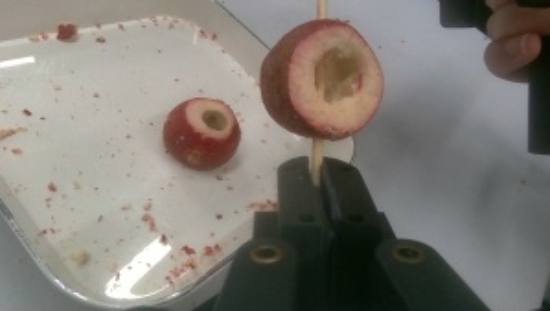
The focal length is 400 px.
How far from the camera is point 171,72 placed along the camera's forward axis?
0.673 ft

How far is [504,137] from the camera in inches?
12.24

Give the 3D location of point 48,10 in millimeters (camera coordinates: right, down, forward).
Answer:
(-105, -67, 186)

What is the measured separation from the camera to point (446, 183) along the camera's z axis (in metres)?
0.24

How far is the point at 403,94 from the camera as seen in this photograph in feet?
0.95

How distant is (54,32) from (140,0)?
0.05m

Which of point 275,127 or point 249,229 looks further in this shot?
point 275,127

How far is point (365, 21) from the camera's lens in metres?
0.35

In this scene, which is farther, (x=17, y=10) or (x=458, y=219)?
(x=458, y=219)

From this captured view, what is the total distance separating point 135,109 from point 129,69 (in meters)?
0.03

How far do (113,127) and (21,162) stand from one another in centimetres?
3.7

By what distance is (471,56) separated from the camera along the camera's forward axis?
39.2 centimetres

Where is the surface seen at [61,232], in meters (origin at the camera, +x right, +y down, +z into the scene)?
(-0.072, 0.026, 0.133)

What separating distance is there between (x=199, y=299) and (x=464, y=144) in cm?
22.1

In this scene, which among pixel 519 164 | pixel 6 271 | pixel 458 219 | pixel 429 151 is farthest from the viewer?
pixel 519 164

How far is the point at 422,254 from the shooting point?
0.07 metres

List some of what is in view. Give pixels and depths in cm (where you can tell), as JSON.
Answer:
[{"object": "cored red fruit", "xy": [324, 78]}, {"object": "tray floor", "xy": [4, 133], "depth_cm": 14.9}, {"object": "white tray", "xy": [70, 111], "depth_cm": 16.6}]

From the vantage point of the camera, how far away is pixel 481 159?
0.904ft
